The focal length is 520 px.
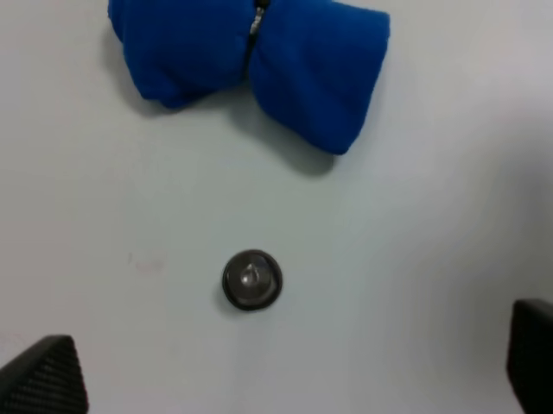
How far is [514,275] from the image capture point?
30.6cm

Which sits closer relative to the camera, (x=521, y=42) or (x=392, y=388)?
(x=392, y=388)

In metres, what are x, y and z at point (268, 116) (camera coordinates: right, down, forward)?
(-0.005, -0.056, 0.337)

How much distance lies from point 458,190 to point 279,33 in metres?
0.142

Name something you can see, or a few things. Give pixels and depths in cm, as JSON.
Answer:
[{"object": "capsule", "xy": [251, 278], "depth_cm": 28.5}]

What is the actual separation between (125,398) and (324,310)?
122 mm

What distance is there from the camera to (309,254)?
314mm

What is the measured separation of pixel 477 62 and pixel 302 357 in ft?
0.707

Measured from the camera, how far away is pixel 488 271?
307mm

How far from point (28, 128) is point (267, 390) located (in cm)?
22.2

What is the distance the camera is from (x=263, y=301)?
0.289 metres

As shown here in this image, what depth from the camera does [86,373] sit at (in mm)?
301

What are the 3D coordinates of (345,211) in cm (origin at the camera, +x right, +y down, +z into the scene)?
(4.3, 0.5, 32.0)

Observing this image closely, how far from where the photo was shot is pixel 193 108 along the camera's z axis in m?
0.340

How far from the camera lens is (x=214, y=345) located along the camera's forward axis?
0.302 meters

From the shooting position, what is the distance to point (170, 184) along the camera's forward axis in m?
0.328
